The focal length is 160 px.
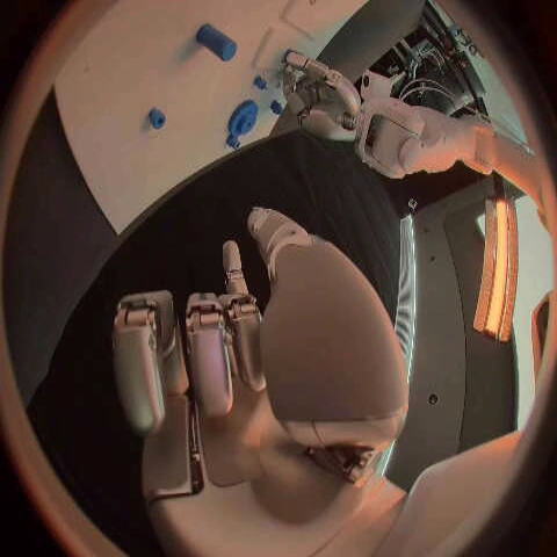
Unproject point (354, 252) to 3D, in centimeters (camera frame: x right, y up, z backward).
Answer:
(61.2, 15.4, -109.1)

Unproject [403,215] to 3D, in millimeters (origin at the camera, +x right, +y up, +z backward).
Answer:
(2081, 804, -1932)

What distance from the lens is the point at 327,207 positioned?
1009 millimetres

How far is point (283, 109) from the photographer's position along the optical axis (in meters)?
0.299

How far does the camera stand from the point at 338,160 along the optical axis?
122.3 cm

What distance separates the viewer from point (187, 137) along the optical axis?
16.5 cm

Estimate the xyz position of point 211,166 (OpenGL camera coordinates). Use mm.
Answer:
(-126, 182, -276)

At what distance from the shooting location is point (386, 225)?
156.1cm

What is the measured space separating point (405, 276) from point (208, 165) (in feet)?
6.861

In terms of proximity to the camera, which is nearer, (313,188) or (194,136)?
(194,136)

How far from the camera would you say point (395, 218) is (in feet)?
5.920

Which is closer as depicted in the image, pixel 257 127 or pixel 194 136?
pixel 194 136

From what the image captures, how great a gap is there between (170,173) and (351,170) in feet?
5.378

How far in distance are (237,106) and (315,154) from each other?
1.082 meters

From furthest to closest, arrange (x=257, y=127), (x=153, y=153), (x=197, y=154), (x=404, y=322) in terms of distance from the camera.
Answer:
(x=404, y=322) → (x=257, y=127) → (x=197, y=154) → (x=153, y=153)

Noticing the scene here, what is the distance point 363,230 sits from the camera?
1226mm

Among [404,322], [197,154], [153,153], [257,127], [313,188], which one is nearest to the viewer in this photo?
[153,153]

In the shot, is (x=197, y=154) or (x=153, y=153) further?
(x=197, y=154)

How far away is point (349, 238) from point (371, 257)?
34.1cm

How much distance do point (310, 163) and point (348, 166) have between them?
2.028 ft

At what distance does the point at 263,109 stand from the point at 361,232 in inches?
48.10

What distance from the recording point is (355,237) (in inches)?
44.69

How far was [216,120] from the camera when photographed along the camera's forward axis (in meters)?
0.182
